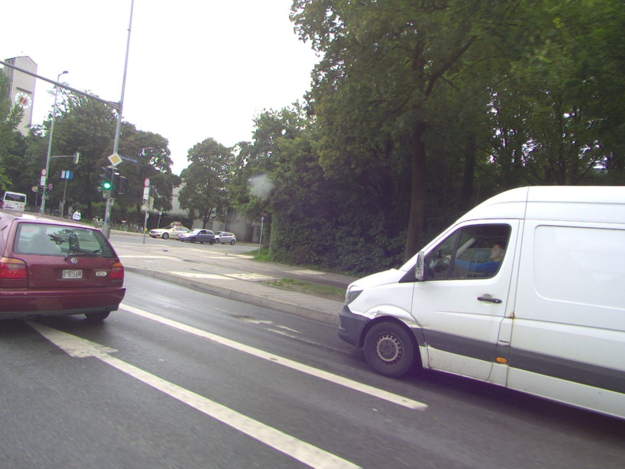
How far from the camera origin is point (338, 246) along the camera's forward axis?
1898 cm

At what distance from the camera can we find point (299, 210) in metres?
19.0

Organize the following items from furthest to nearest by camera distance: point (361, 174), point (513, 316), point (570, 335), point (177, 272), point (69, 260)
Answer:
point (361, 174) → point (177, 272) → point (69, 260) → point (513, 316) → point (570, 335)

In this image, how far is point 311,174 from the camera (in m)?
17.6

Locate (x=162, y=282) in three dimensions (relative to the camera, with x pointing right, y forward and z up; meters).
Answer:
(-4.04, 10.42, -1.25)

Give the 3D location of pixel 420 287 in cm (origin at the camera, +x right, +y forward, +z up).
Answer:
(136, 483, -64)

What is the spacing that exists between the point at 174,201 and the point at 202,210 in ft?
34.6

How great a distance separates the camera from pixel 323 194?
19650 mm

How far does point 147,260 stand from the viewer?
15.1 m

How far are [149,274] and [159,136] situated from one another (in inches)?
1679

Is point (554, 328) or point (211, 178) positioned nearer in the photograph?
point (554, 328)

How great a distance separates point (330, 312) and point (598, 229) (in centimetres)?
520

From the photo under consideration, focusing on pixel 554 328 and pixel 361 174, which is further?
pixel 361 174

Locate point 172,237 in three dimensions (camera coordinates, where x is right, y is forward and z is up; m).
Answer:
(-14.06, 38.92, -0.31)

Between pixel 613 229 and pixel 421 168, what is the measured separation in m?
7.15

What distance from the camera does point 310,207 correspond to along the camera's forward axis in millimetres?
21422

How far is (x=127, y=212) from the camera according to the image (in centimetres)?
5816

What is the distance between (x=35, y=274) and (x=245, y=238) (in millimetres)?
60298

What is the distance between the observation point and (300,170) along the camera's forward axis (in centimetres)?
1923

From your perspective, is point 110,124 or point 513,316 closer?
point 513,316

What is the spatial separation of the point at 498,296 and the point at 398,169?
13.1 m

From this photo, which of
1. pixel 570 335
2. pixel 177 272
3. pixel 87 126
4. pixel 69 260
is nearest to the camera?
pixel 570 335

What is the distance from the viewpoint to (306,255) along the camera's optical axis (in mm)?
19089
